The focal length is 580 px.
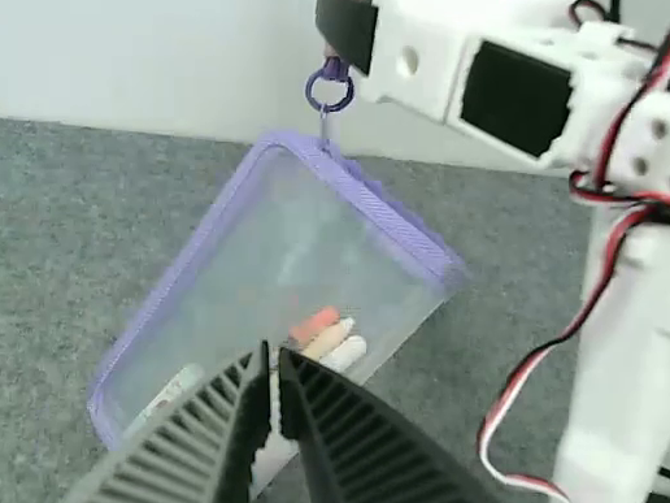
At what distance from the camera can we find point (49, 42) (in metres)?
0.445

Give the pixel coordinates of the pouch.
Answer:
[253, 243]

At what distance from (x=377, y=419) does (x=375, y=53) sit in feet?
0.536

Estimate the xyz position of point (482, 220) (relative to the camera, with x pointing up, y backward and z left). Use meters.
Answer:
(0.032, -0.620, -0.154)

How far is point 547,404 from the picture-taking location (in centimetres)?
48.5

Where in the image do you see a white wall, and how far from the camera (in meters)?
[99,30], 0.449 meters

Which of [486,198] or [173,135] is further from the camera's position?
[486,198]

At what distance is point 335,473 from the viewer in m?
0.090

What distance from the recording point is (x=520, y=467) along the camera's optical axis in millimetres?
435

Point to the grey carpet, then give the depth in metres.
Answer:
(9, 251), 0.399 metres

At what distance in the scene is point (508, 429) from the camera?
1.489 ft

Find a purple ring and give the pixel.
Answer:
[329, 108]

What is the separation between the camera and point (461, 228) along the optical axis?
0.599 metres

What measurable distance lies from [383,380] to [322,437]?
0.352 m

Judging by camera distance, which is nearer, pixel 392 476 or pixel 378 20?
pixel 392 476

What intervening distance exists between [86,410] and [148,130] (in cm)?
27.3

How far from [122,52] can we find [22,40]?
0.071 m

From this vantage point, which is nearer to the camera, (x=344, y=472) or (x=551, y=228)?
(x=344, y=472)

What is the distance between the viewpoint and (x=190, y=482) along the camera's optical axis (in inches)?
3.38

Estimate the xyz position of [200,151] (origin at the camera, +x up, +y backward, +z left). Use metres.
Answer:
(0.092, -0.536, 0.123)

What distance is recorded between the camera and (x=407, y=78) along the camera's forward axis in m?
0.217
